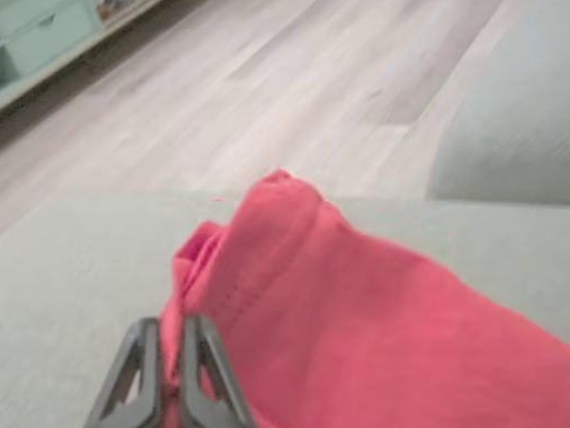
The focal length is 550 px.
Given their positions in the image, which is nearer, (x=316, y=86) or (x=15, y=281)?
(x=15, y=281)

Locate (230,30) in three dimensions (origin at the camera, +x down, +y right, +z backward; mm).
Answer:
(-720, -223, -2278)

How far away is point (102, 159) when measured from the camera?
160.2 cm

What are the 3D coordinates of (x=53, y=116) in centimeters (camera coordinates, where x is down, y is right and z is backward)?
(-39.8, -90.8, -210.5)

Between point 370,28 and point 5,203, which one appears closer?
point 5,203

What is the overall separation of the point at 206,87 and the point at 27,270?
1.476 m

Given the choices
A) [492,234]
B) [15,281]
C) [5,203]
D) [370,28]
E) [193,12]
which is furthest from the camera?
[193,12]

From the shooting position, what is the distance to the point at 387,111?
52.76 inches

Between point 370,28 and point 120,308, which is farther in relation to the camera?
point 370,28

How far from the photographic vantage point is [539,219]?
1.131 feet

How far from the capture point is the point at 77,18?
7.076ft

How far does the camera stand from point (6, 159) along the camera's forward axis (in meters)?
1.867

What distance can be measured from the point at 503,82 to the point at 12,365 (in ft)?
1.580

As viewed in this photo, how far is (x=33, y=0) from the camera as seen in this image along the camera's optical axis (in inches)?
78.32

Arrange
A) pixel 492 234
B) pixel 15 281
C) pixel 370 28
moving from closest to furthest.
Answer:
1. pixel 492 234
2. pixel 15 281
3. pixel 370 28

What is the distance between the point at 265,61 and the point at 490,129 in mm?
1430

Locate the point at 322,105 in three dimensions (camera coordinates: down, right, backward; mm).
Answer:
(-267, 86, -1465)

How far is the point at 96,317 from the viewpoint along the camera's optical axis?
1.162ft

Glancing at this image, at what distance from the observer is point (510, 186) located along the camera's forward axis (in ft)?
1.642

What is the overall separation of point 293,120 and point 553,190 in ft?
3.277

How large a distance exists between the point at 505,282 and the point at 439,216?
0.079 metres

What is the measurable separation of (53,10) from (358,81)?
1.269m

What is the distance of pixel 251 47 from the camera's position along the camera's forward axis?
6.651 ft
